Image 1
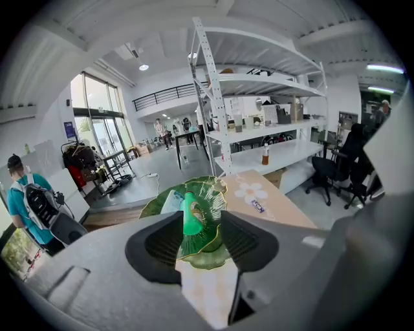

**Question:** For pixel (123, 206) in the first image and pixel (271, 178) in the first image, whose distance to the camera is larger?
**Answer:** pixel (123, 206) in the first image

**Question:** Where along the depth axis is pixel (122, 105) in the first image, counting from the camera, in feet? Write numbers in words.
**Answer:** thirteen feet

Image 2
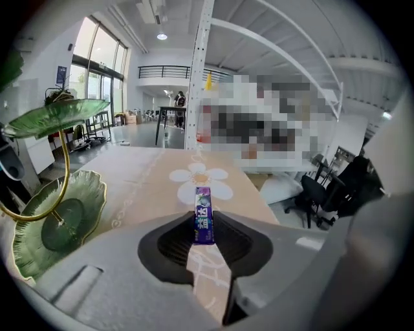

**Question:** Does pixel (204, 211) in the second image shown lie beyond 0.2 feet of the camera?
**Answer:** yes

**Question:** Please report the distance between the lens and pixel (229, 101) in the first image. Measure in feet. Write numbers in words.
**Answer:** seventeen feet

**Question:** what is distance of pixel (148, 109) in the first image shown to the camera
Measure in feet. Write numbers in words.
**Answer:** eighteen feet

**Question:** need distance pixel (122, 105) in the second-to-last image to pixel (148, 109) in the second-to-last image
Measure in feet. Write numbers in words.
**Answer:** six feet

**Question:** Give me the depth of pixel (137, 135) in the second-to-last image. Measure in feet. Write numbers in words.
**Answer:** sixteen feet

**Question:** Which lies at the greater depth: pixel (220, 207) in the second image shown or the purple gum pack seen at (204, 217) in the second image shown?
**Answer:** pixel (220, 207) in the second image shown

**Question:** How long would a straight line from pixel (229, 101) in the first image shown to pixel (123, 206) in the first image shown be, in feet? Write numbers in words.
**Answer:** twenty-one feet

